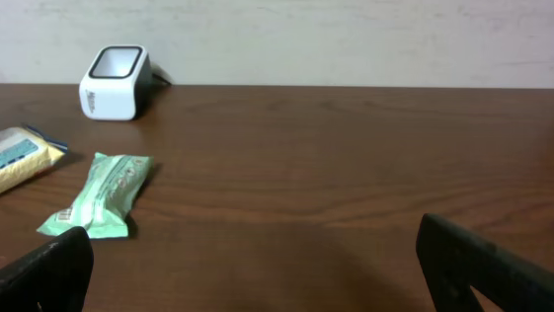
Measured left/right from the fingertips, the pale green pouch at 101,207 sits 13.0 cm left.
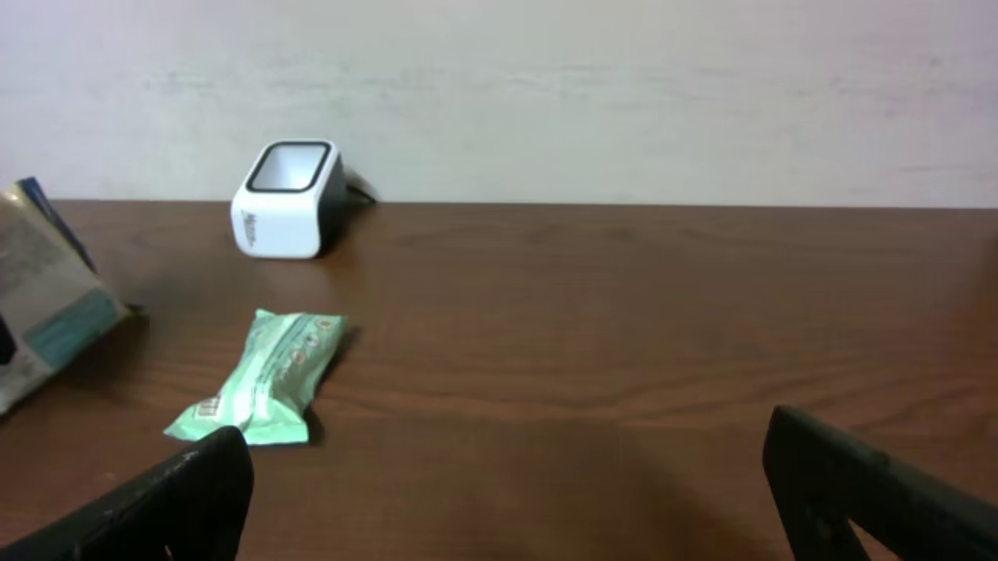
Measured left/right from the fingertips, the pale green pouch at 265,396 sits 13.0 cm left.
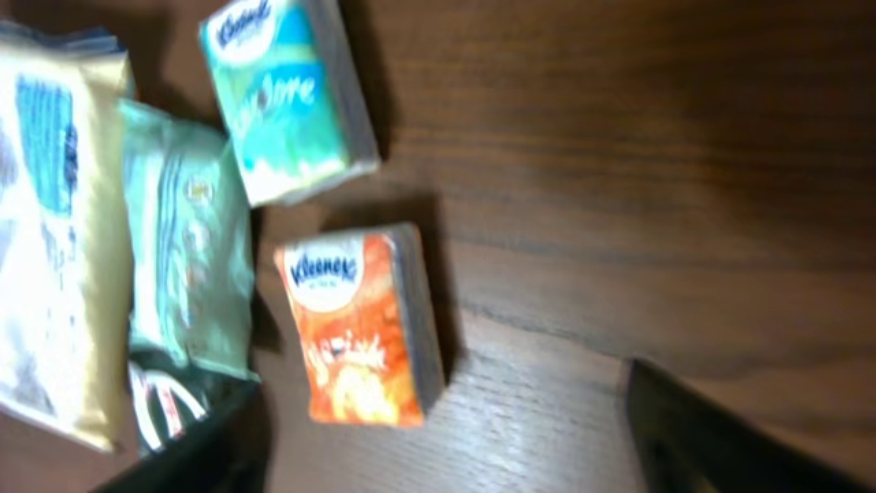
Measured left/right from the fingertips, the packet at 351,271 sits 3.0 cm left.
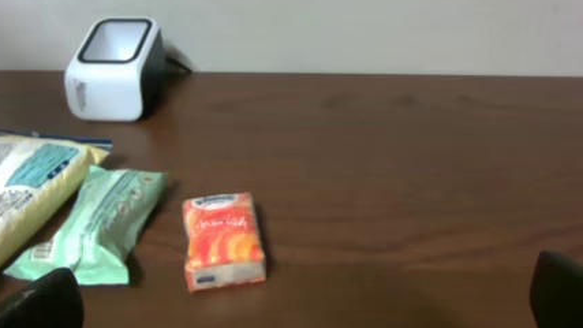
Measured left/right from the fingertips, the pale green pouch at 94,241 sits 13.3 cm left.
